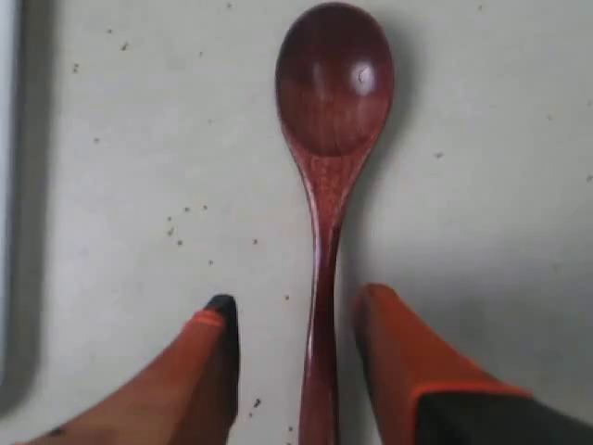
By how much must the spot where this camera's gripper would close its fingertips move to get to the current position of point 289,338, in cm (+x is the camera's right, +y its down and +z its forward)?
(-0.4, 1.5, 4.3)

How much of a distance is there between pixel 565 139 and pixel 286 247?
103 millimetres

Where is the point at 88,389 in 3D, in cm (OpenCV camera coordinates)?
(-7.6, 6.8, 16.8)

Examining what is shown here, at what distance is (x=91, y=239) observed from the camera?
0.560ft

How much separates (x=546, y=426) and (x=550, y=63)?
0.137 m

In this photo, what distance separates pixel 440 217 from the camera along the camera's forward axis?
0.526ft

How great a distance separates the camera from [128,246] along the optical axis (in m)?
0.170

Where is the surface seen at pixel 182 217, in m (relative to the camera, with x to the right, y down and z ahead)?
(-0.041, 0.005, 0.168)

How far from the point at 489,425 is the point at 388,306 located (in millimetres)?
44

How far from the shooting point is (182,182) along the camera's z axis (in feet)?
0.554

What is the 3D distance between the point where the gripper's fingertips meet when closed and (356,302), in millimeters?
43

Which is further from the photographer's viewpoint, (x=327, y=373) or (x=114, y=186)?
(x=114, y=186)

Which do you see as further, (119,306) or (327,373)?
(119,306)

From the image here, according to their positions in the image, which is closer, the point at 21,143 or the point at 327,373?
the point at 327,373

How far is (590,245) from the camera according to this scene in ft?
0.511

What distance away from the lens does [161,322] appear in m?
0.168

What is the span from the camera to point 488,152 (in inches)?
6.29

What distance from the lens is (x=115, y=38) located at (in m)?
0.173

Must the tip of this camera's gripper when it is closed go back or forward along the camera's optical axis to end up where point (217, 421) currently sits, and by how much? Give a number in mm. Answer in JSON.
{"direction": "back", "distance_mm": 25}

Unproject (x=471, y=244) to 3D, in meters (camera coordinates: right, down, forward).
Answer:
(0.061, 0.014, 0.159)

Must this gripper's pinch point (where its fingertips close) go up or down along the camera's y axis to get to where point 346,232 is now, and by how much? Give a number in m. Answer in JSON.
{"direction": "up", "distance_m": 0.024}

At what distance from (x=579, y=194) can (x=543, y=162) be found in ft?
0.052

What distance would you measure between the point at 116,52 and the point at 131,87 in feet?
0.048

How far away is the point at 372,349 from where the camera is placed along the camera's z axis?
0.108 m

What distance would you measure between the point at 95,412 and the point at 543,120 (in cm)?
15.8
